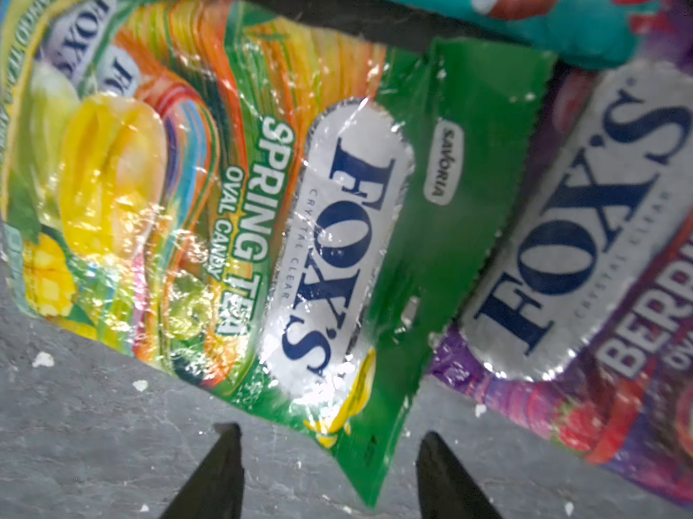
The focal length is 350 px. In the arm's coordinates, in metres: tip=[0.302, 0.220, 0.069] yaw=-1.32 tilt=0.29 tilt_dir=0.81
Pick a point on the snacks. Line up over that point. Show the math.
Snacks: at (204, 189)
Where the gripper would land: (338, 392)
Error right in the picture ~ -0.038 m
Error up in the picture ~ 0.062 m
Picture right, in the arm's axes = (cos(yaw), sin(yaw)) = (cos(-1.32), sin(-1.32)) = (0.248, -0.969)
Picture up, in the arm's axes = (-sin(yaw), cos(yaw)) = (0.969, 0.248)
Move = error right * picture right + error up * picture up = -0.038 * (0.248, -0.969) + 0.062 * (0.969, 0.248) = (0.051, 0.052) m
New position = tip + move = (0.302, 0.220) + (0.051, 0.052) = (0.353, 0.272) m
Distance to move = sqrt(0.051**2 + 0.052**2) = 0.073 m
Already lined up (within 0.02 m)? 0.073 >= 0.02, so no
